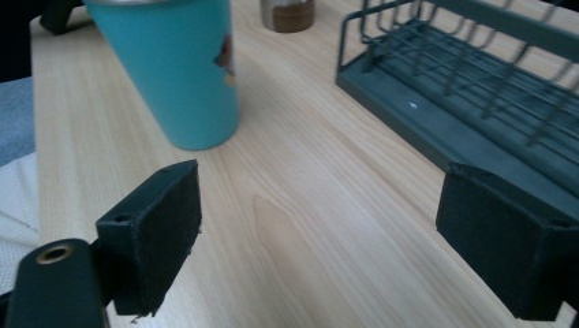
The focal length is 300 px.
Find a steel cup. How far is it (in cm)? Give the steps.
Position in the image: (287, 15)
Edges: (261, 17), (314, 17)
Apparent size = 314 - 261 = 53 px
True size ≈ 6.3 cm
Depth = focal length * true size / apparent size = 300 * 6.3 / 53 = 35.7 cm
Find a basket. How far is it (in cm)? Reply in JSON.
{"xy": [466, 89], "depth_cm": 22.5}
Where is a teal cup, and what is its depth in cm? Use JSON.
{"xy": [182, 70], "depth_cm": 17.1}
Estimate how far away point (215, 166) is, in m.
0.215
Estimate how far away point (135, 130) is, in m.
0.243
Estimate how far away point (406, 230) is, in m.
0.177
